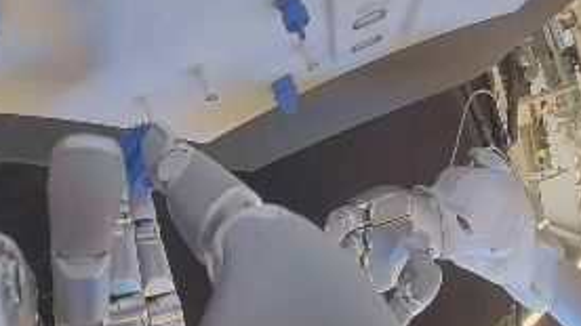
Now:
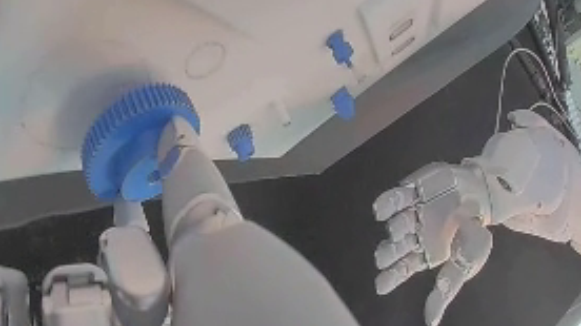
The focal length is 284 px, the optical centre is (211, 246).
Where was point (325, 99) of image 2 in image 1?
[265, 84]
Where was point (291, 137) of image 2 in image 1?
[219, 120]
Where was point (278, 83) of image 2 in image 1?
[207, 39]
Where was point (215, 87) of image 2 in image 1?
[113, 17]
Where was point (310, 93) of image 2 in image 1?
[248, 69]
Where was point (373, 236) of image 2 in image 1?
hidden
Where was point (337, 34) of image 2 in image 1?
out of view
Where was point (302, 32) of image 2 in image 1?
out of view
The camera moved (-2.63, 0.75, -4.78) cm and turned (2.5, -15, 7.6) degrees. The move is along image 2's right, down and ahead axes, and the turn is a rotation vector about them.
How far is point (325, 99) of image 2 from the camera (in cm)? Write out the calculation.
Match in image 1: (265, 84)
Lens distortion: too large to triangulate
Depth by eye ≈ 26.7 cm
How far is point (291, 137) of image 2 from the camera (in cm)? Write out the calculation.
Match in image 1: (219, 120)
Lens distortion: too large to triangulate
Depth by eye ≈ 33.2 cm
